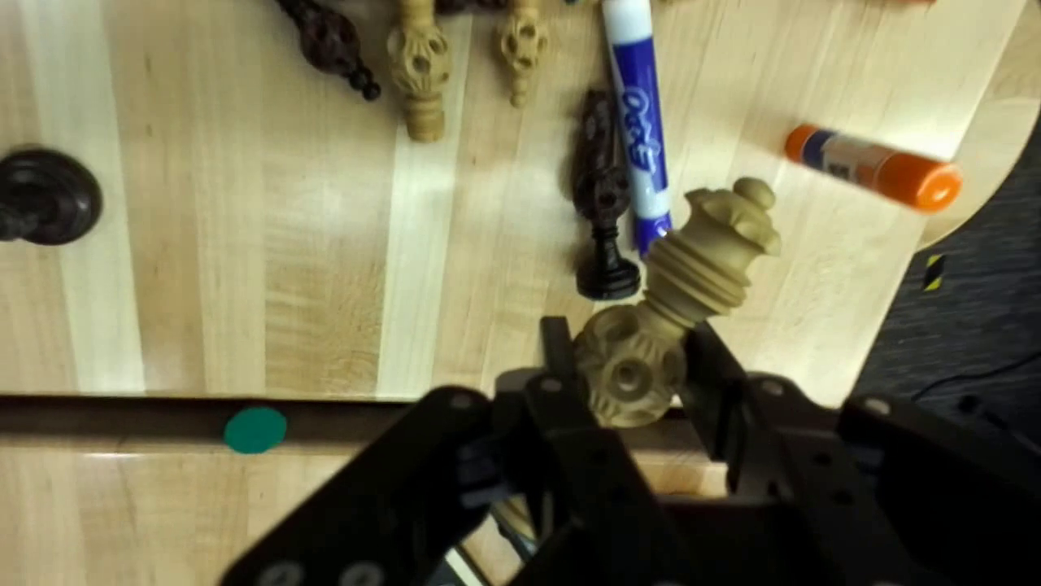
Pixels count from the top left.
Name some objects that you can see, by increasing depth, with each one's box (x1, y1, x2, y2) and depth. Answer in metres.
- dark wooden chess piece: [277, 0, 381, 101], 0.213 m
- orange glue stick: [785, 125, 962, 213], 0.215 m
- dark wooden chess piece: [0, 149, 102, 245], 0.218 m
- blue dry erase marker: [602, 0, 672, 257], 0.232 m
- dark wooden chess piece: [572, 90, 641, 300], 0.253 m
- green round sticker: [224, 407, 287, 454], 0.287 m

